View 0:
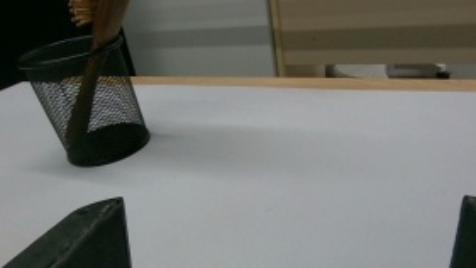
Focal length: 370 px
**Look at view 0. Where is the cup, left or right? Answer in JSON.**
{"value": "left"}

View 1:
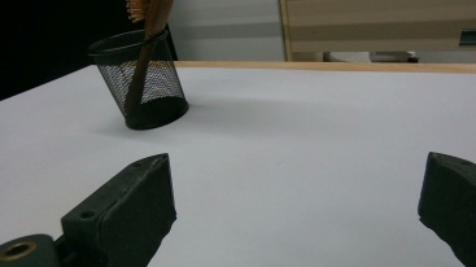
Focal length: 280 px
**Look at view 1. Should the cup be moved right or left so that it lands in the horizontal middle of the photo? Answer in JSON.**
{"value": "right"}

